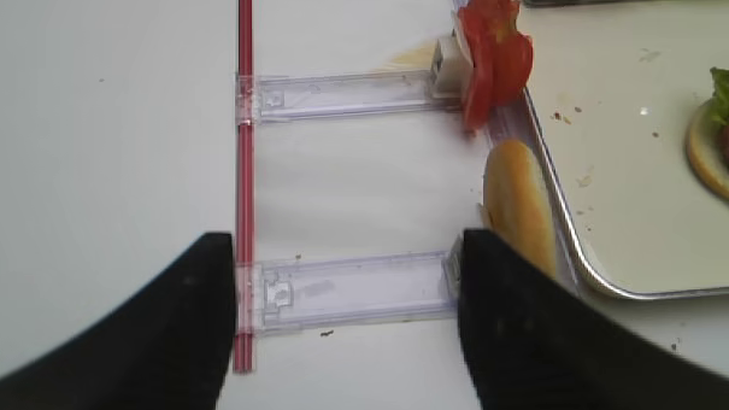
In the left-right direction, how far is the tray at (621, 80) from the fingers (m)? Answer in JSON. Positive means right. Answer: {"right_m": 0.194}
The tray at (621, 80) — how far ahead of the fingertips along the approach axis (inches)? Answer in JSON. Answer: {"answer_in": 11.6}
